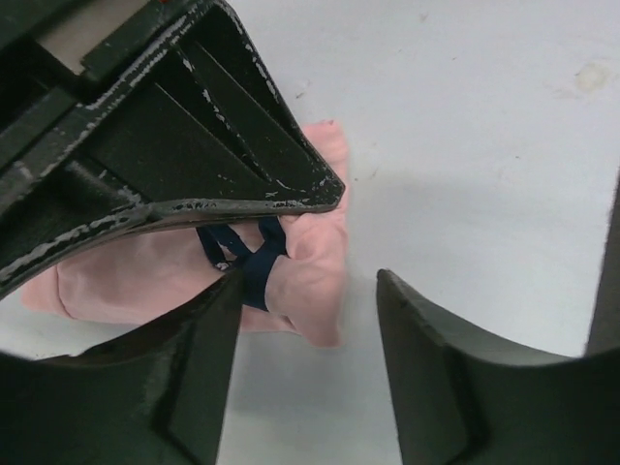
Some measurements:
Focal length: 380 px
- Give me the range from the camera to the point at (465, 47).
- Roughly 16 cm.
- How far apart, point to point, are the table near (465, 116) and the point at (537, 29)? Don't guess: give "absent" if it isn't shown.
- Roughly 4 cm.
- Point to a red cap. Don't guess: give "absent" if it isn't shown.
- absent
